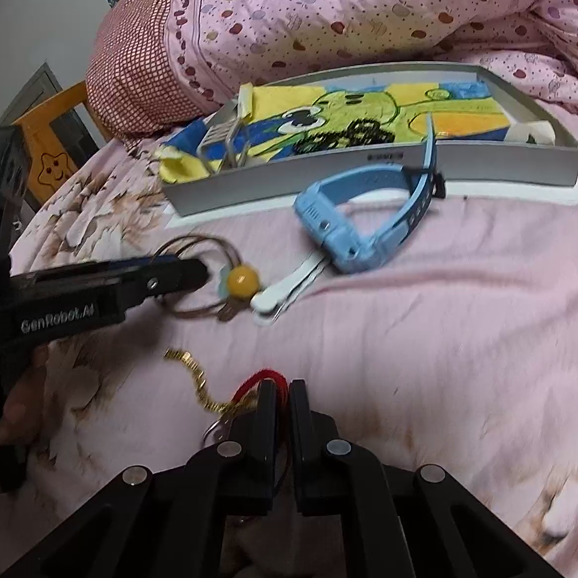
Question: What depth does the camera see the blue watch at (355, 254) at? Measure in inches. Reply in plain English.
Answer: The blue watch at (355, 254) sits 5.3 inches from the camera.

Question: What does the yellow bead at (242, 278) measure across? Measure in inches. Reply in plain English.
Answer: In reality, the yellow bead at (242, 278) is 0.7 inches wide.

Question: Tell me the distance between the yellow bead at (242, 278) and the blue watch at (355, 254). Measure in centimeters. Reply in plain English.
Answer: From the yellow bead at (242, 278) to the blue watch at (355, 254) it is 5.7 centimeters.

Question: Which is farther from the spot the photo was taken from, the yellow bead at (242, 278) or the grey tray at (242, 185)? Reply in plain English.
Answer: In this photo, of the yellow bead at (242, 278) and the grey tray at (242, 185), the more distant one is the grey tray.

